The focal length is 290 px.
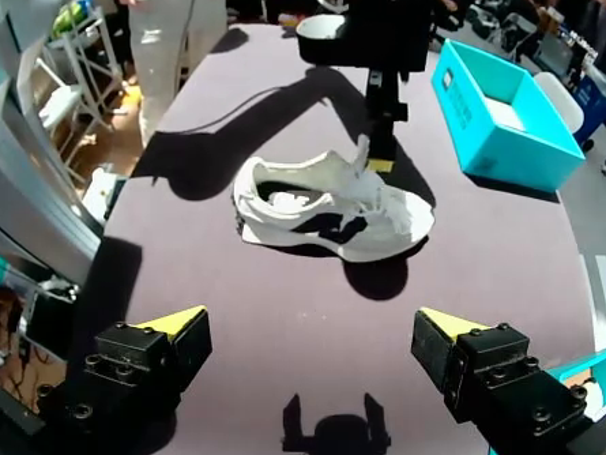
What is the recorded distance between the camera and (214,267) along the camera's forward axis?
39.5 centimetres

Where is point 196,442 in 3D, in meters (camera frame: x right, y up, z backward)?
(-0.138, -0.278, -0.274)

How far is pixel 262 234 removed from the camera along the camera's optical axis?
16.24 inches

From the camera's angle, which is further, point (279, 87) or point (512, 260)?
point (279, 87)

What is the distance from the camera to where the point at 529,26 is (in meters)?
1.99

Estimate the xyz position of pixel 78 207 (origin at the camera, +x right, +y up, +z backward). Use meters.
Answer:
(-0.644, 0.043, -0.635)

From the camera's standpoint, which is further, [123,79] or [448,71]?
[123,79]

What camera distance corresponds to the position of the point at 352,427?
0.30 m

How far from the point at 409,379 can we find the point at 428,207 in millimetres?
250

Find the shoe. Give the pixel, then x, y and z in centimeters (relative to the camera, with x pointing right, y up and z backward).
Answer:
(328, 214), at (3.2, 1.6, -35.9)

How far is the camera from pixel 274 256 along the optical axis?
0.41 meters

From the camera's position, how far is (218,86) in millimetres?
602

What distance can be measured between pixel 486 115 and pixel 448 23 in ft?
9.38

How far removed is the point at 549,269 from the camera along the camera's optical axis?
41.7 centimetres

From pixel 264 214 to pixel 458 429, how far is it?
0.41m

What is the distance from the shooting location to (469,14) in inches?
126.26

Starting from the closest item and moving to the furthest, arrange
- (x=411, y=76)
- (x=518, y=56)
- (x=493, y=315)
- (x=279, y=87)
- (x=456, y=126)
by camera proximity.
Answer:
(x=493, y=315), (x=456, y=126), (x=279, y=87), (x=411, y=76), (x=518, y=56)

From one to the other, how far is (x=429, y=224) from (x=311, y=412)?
0.31 m
